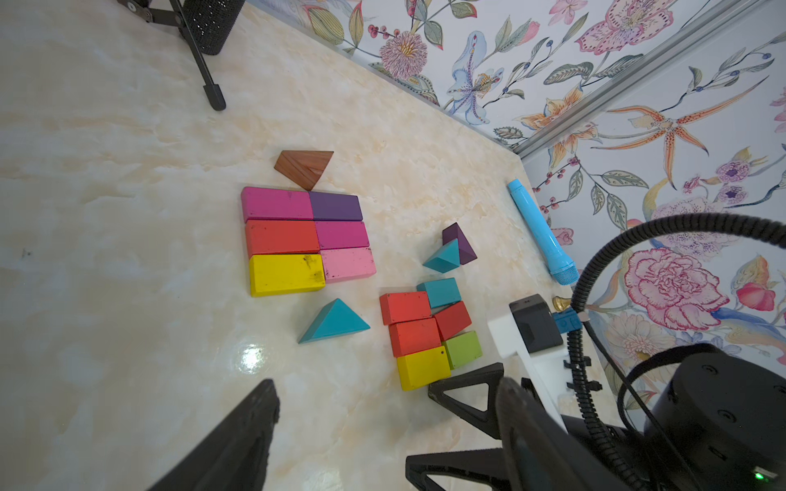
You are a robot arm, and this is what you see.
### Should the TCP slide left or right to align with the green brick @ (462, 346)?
right

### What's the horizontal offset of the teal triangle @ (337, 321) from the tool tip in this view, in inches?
left by 1.7 in

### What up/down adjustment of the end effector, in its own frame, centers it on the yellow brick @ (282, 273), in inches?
down by 1.7 in

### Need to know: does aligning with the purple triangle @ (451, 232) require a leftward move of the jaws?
no

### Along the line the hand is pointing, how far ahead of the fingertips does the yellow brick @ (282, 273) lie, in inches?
5.3 in

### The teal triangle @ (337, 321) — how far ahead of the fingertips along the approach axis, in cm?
11.5 cm

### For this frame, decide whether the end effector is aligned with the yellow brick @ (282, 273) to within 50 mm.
no

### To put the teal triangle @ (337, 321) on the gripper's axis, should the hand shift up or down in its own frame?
down

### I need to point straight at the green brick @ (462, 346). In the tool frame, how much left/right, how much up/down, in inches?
right by 3.5 in, down by 6.7 in

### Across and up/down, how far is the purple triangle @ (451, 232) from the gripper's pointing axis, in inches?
right by 3.6 in, down by 3.3 in

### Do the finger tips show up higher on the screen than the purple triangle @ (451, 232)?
no

